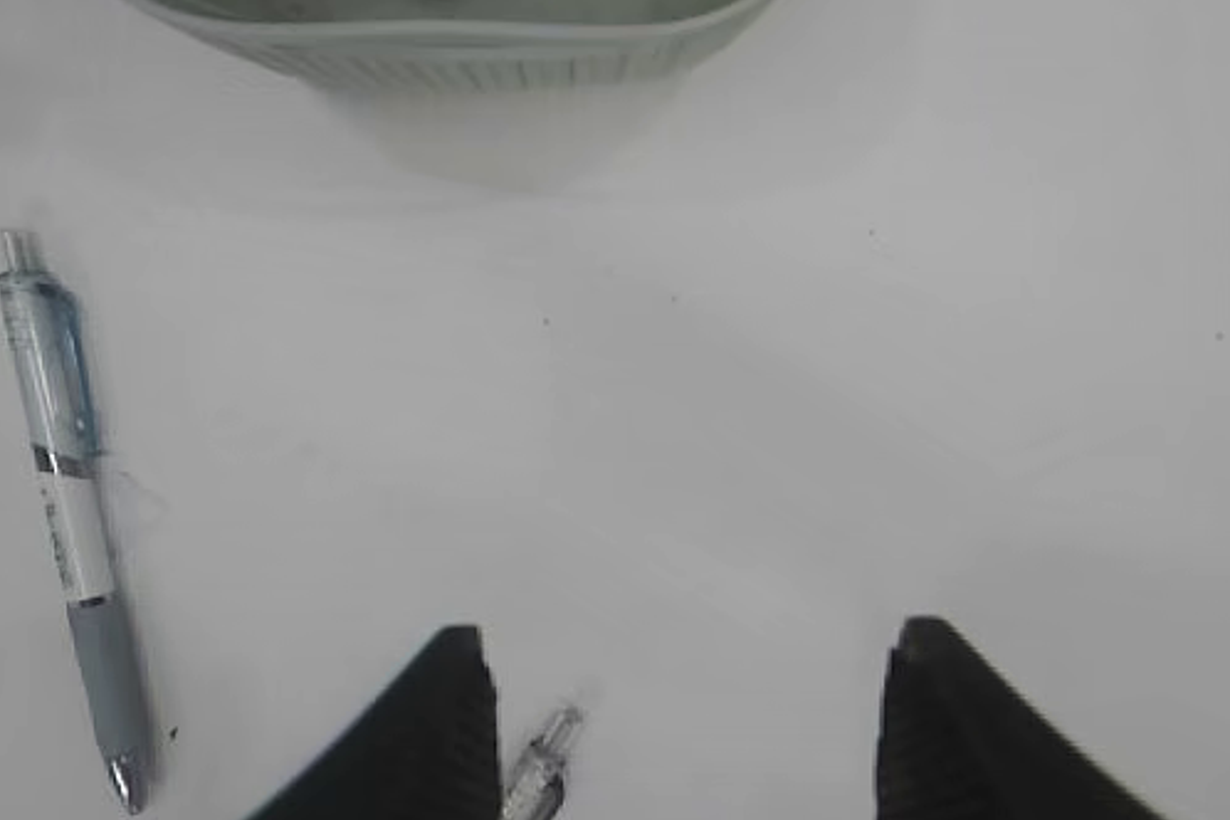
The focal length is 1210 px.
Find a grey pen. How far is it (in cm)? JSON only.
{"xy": [534, 789], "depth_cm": 31.4}
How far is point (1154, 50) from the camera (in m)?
0.332
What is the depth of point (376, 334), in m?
0.317
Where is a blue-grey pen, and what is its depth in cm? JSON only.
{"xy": [35, 307], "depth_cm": 30.4}
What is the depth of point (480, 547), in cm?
32.0
